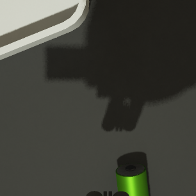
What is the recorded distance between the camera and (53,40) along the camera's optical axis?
189mm

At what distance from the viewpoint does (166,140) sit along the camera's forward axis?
20.0cm

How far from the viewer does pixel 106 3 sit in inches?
7.23

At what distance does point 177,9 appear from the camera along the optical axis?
18.3 cm

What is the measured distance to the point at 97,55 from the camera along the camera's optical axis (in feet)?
0.624

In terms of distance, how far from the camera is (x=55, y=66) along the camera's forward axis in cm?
19.2

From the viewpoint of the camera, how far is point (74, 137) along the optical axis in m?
0.201

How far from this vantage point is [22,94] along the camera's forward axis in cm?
19.6

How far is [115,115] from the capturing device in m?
0.198

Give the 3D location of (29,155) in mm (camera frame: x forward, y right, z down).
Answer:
(204, -48, 41)
